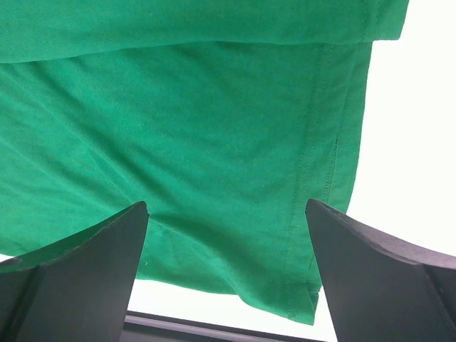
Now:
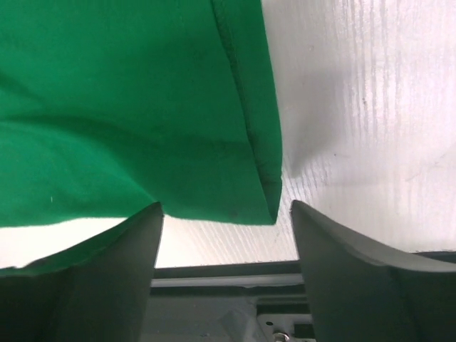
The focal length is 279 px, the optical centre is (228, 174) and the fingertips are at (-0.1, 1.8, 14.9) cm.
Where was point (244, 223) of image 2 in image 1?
[295, 320]
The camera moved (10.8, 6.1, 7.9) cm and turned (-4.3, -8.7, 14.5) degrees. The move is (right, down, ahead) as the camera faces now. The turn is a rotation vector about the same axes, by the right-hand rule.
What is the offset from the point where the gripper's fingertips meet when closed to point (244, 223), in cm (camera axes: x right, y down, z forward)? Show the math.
In image 1: (295, 320)
Lens distortion: small
With the camera's turn undone = (295, 320) rotated by (4.3, 8.7, -14.5) degrees = (372, 275)
Shift in x = 372 - 244 = 128 px
Pixels from centre = 372 - 228 = 144 px
Depth = (focal length * move right - pixels from centre * move ahead) / shift = (279 * 10.8 - 144 * 7.9) / 128 = (3013.2 - 1137.6) / 128 = 1875.6 / 128 = 14.7 cm
Right of the camera = (x - centre x) * depth / focal length = (244 - 228) * 14.7 / 279 = 0.8 cm
Down from the camera = (y - centre y) * depth / focal length = (223 - 174) * 14.7 / 279 = 2.6 cm
Offset = (right, down, depth) - fingertips = (0.8, 2.6, 14.7) - (-0.1, 1.8, 14.9) = (0.9, 0.8, -0.2) cm
Would the fingertips close on that exact spot? yes
